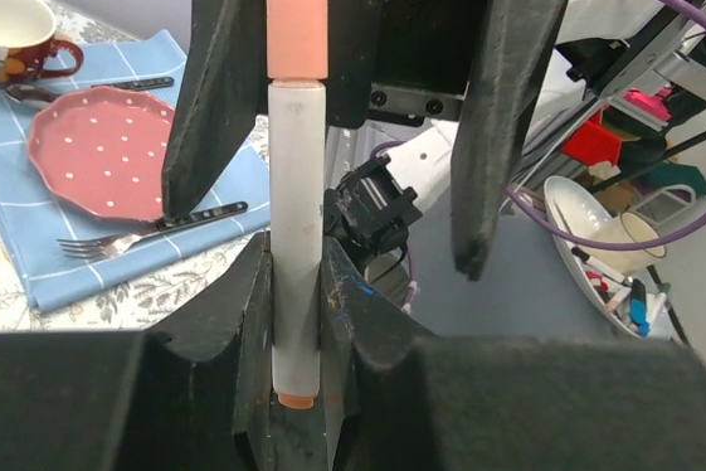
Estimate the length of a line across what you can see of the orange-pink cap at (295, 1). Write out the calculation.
Actual span ≈ 1.3 cm
Opposite edges: (267, 1), (326, 1)
Apparent span = 326 - 267 = 59 px
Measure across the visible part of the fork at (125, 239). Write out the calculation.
Actual span ≈ 16.5 cm
Opposite edges: (64, 252), (220, 220)
Apparent span = √((220 - 64)² + (252 - 220)²) = 159 px
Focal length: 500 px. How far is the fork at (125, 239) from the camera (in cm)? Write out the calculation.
Distance = focal length · actual span / apparent span = 500 · 16.5 / 159 = 51.9 cm
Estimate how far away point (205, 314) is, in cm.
8.5
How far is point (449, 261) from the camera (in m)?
0.693
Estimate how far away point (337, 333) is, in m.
0.077
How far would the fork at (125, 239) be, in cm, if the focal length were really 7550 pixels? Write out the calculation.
Distance = focal length · actual span / apparent span = 7550 · 16.5 / 159 = 783.5 cm
